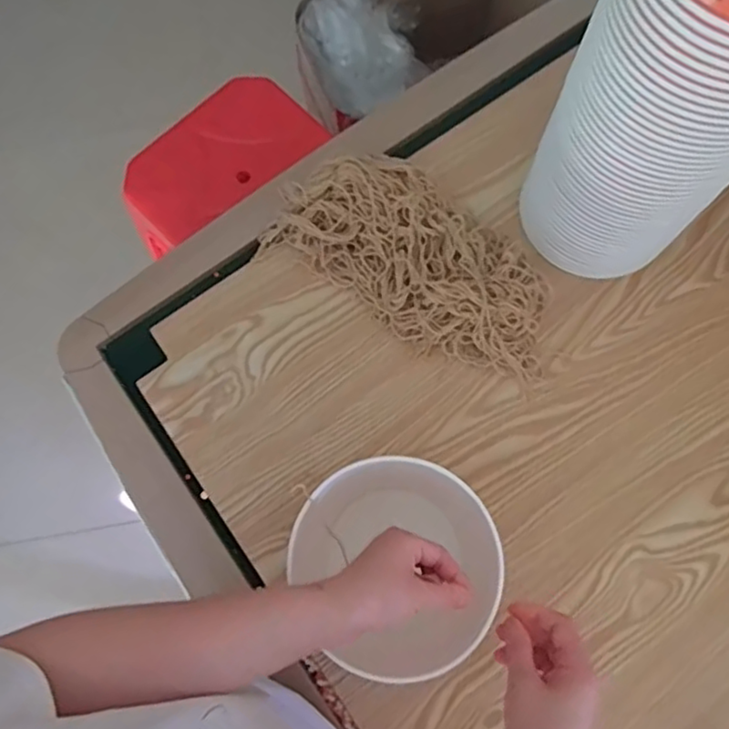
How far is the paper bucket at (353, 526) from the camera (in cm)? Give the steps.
Endpoints: (395, 455), (395, 684)
Real span ≈ 19.6 cm
Span in the image = 684 - 455 = 229 px
Focal length ≈ 630 px
Depth = focal length × real span / span in the image = 630 × 19.6 / 229 = 53.9 cm
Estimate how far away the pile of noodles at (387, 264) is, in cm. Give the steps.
Endpoints: (287, 201), (538, 364)
Real span ≈ 31.0 cm
Span in the image = √((538 - 287)² + (364 - 201)²) = 299 px
Depth = focal length × real span / span in the image = 630 × 31.0 / 299 = 65.3 cm
